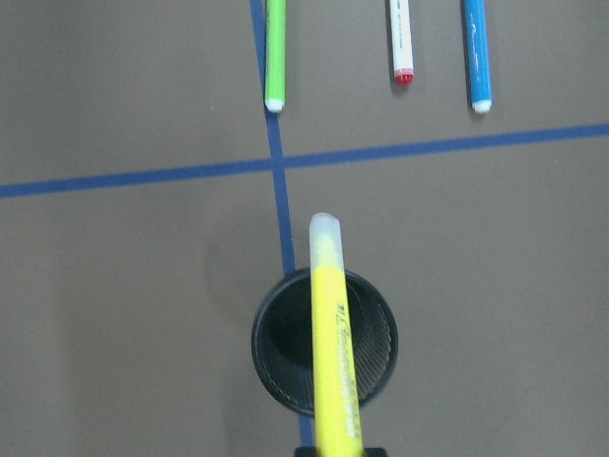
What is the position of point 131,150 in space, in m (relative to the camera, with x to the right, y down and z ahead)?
(-0.146, -0.066, 0.387)

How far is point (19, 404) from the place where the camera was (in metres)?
0.368

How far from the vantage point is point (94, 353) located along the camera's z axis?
14.69 inches

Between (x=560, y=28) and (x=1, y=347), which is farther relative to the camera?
(x=560, y=28)

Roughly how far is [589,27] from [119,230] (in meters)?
0.450

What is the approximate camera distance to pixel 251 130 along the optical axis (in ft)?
1.283

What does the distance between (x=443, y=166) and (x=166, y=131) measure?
0.239 m

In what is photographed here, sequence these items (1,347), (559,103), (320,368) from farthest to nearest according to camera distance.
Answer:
1. (559,103)
2. (1,347)
3. (320,368)

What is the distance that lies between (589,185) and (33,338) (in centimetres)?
48.7

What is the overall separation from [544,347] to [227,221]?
0.289 m

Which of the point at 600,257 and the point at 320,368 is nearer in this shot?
the point at 320,368

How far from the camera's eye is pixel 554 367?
38.5cm

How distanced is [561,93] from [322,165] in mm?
222

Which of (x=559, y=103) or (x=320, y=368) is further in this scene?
(x=559, y=103)

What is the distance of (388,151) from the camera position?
39.2cm

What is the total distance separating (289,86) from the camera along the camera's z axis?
0.395 meters

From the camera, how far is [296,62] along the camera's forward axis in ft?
1.303

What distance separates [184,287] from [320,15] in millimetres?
262

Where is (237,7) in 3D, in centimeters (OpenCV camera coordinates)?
(-5.8, -19.3, 39.9)

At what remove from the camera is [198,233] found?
1.257 feet

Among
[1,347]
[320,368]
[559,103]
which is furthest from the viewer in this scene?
[559,103]

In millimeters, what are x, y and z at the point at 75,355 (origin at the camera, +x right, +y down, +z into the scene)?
(-186, 103, 373)

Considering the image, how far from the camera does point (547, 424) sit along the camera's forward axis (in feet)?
1.249
